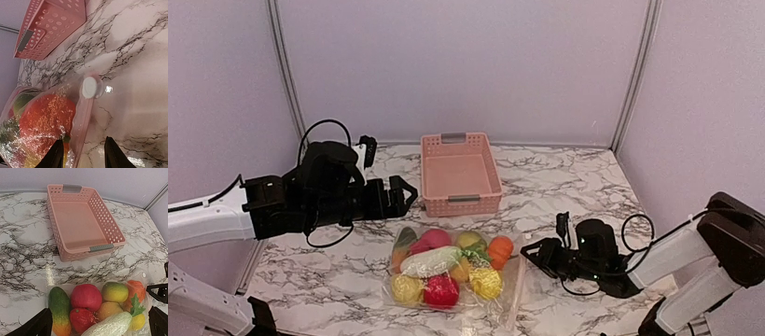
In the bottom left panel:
What is the up/down distance the TCP must travel in the tool frame to align with the white radish at (108, 326)?
=> Target offset 4.8 in down.
Along the gripper's pointing direction, how far is the fingertip plane from the white radish at (108, 326)?
=> Roughly 2.5 in ahead of the tips.
Left/right offset of the white radish at (108, 326) with respect to the end effector?
=> Looks like 0.6 in to the right.
